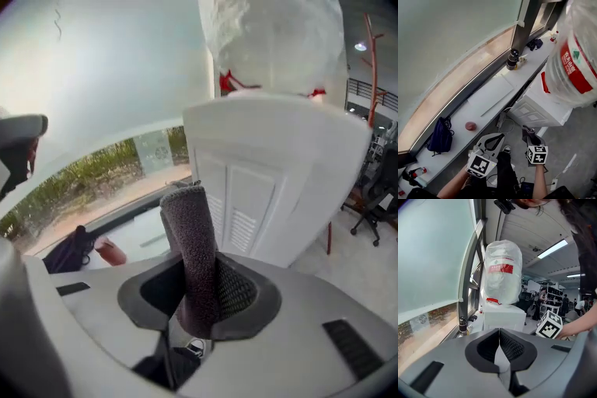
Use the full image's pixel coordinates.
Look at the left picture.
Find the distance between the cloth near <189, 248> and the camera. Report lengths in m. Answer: 0.091 m
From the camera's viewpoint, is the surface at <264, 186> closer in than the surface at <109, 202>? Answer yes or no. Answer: Yes
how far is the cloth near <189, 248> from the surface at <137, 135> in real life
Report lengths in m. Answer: 0.617 m
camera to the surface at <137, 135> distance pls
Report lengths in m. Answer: 0.500 m
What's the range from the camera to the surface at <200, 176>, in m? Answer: 0.273 m
